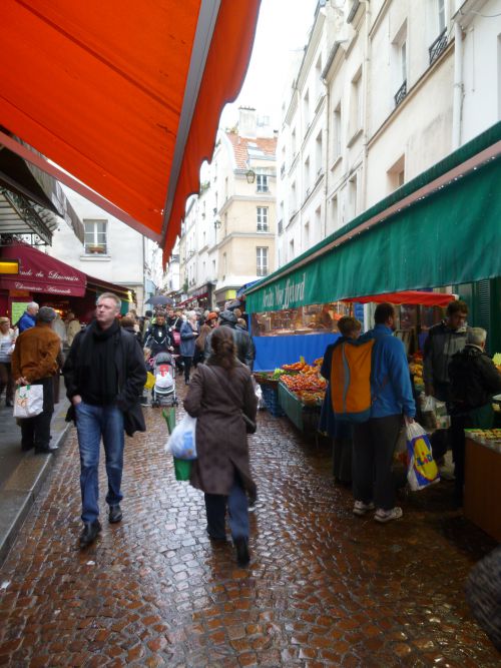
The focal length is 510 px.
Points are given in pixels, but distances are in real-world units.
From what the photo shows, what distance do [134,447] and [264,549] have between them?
371 cm

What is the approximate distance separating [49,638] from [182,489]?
2576 mm

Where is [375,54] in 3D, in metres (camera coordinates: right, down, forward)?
(2.90, -6.51, 11.91)

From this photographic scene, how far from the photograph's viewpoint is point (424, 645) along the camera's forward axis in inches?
112

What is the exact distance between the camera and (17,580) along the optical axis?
3551 mm

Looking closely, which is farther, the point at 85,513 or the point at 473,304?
the point at 473,304

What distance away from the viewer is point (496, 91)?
23.1 ft

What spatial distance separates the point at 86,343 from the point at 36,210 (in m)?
5.49

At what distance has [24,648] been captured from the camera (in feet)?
9.22

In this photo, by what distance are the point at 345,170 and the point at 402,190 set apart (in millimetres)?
11670

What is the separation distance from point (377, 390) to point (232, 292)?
29.3 metres

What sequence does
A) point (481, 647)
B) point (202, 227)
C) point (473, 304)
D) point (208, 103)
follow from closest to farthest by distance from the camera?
point (208, 103)
point (481, 647)
point (473, 304)
point (202, 227)

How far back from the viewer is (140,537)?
4246 millimetres

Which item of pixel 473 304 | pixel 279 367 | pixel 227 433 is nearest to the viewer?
pixel 227 433

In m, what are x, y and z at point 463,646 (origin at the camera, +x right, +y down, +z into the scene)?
(1.17, 1.72, 2.82)

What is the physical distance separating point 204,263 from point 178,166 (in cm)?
4111

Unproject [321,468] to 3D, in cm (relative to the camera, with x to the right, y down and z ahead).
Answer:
(86, 164, 625)

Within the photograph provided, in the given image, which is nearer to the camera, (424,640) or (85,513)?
(424,640)

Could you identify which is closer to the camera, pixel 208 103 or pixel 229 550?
pixel 208 103

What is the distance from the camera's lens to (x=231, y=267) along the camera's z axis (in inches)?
1353

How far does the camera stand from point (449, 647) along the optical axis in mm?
2816

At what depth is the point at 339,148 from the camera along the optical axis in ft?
50.9

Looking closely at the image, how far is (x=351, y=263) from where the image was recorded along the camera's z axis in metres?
4.36
